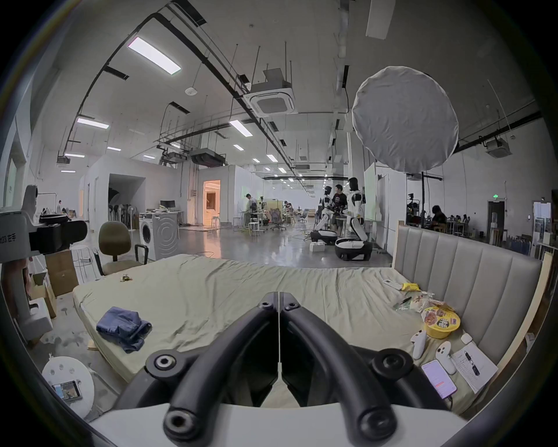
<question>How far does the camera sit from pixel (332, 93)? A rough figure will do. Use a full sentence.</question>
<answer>Relative to the camera, pixel (332, 93) sits at a depth of 453 cm.</answer>
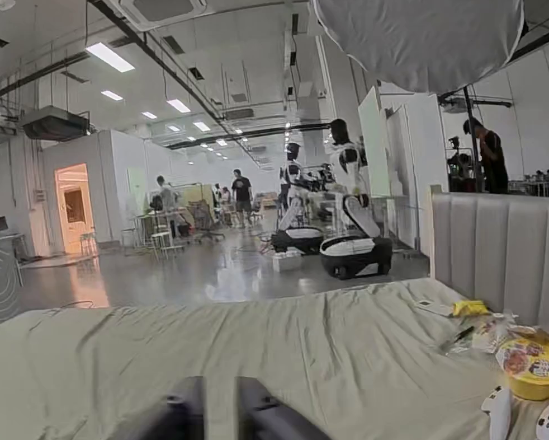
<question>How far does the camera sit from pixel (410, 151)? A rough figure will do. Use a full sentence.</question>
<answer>Relative to the camera, pixel (410, 151) sits at a depth of 354 cm.</answer>
